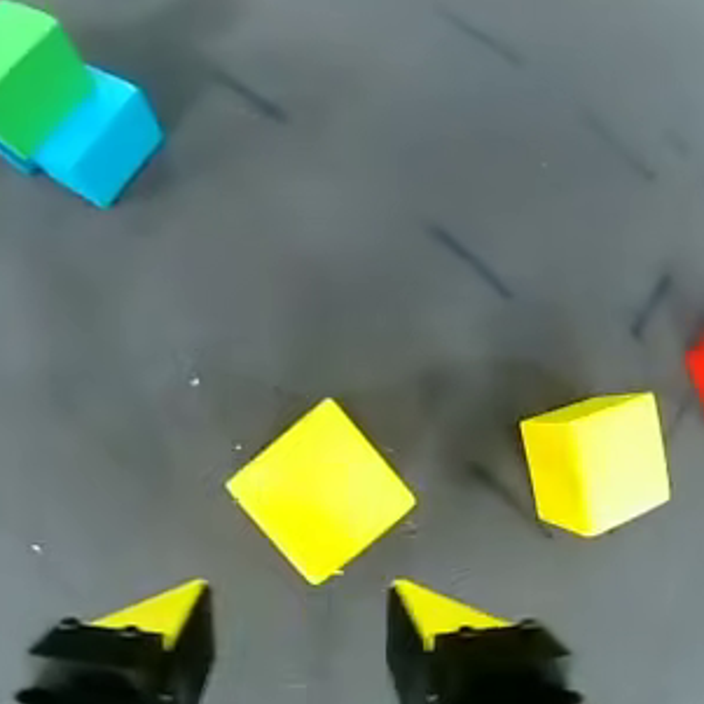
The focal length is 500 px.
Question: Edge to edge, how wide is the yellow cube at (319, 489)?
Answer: About 2.9 cm

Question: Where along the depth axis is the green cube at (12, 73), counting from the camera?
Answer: About 7.8 cm

